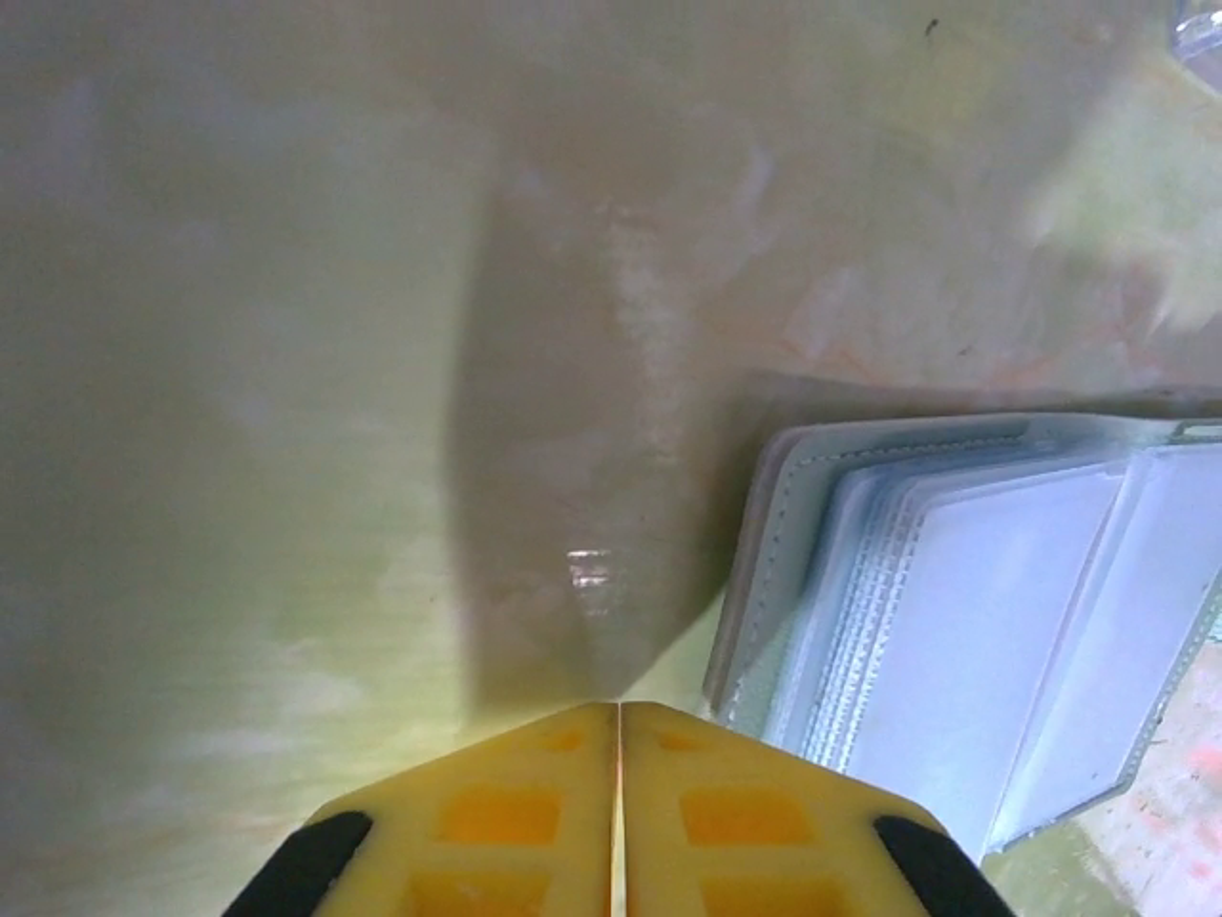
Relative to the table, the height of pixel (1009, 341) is 0.00 metres.
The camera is 0.07 metres above the table.
